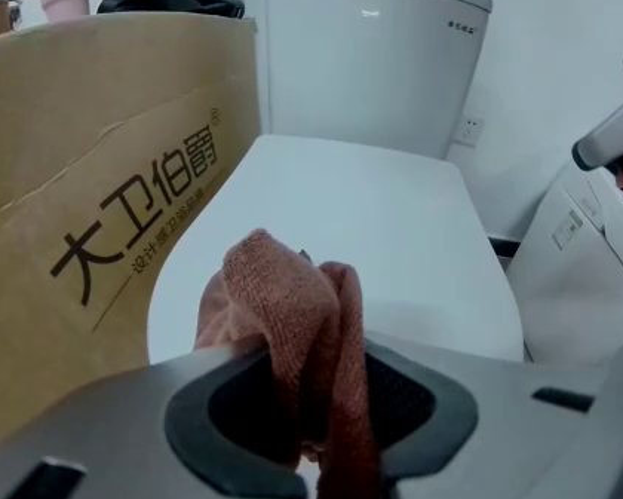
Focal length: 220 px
- the camera and the toilet at 349,220 less than 14 cm apart?
- No.
- I'd like to know which is nearer the camera: point 224,88 or point 241,276.
- Point 241,276.
- How much is the distance from the toilet at 349,220 to point 224,88?
- About 36.8 cm.
- Estimate the true distance between point 278,55 and the red cloth at 288,311.
- About 39.5 cm.
- Which one is closer up, the red cloth at 288,311 or point 306,72?
- The red cloth at 288,311.
- Let me know the depth of point 288,271.
- About 8.9 cm.
- distance from point 316,156 to point 288,271?
- About 27.4 cm.
- What depth would a depth sensor at the camera report for point 316,156?
- About 31.9 cm.
